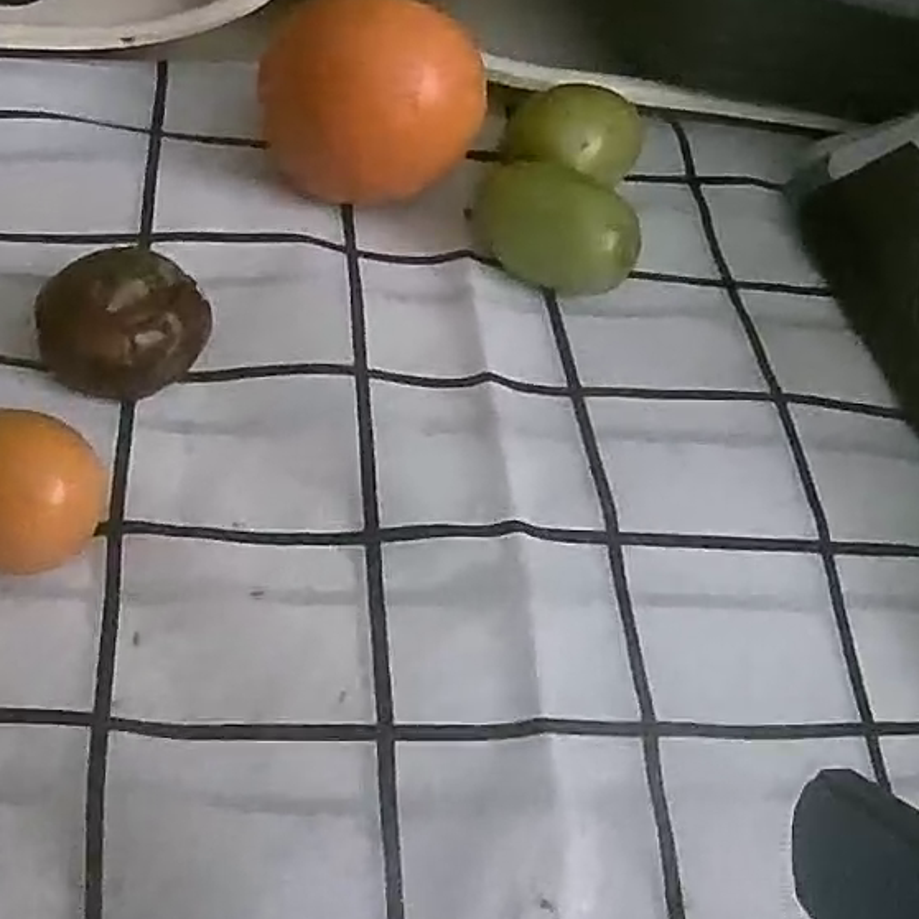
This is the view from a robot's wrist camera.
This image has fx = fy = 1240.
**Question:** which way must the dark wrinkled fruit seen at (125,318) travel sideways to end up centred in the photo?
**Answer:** right

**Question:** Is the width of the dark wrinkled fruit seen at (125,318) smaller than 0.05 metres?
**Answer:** yep

